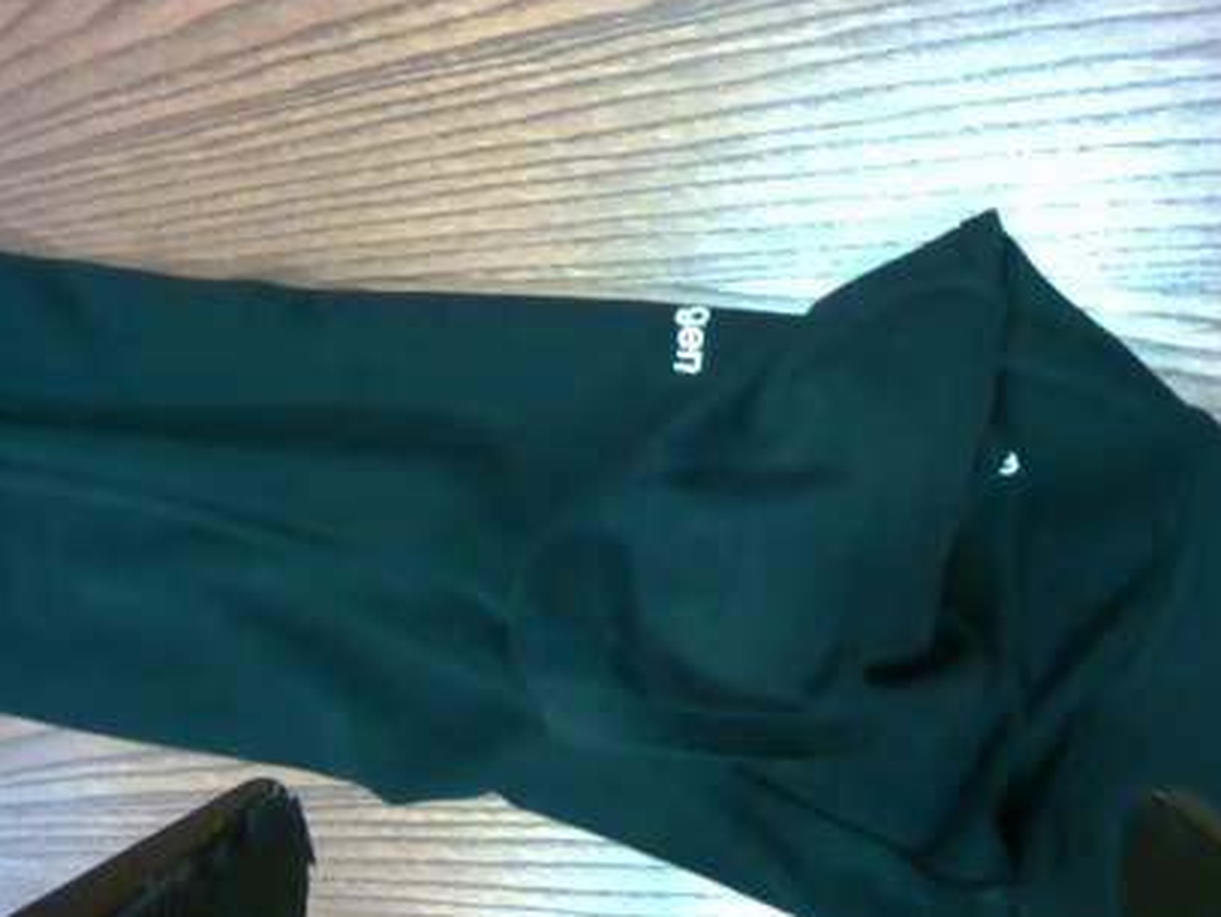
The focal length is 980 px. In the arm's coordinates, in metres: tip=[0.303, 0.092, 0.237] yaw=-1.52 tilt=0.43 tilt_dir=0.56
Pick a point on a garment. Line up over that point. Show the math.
Garment: at (509, 545)
Spot straight below the gripper: (862, 553)
Offset right in the picture ≈ -0.121 m
Offset up in the picture ≈ -0.003 m
Picture right, in the arm's axes = (cos(yaw), sin(yaw)) = (cos(-1.52), sin(-1.52)) = (0.051, -0.999)
Picture up, in the arm's axes = (-sin(yaw), cos(yaw)) = (0.999, 0.051)
Move = offset right × picture right + offset up × picture up = -0.121 × (0.051, -0.999) + (-0.003) × (0.999, 0.051) = (-0.009, 0.121) m
Target = tip + move = (0.303, 0.092) + (-0.009, 0.121) = (0.294, 0.213) m
Length of the move = √((-0.009)² + 0.121²) = 0.121 m
Already lined up (within 0.02 m)? 0.121 ≥ 0.02, so no
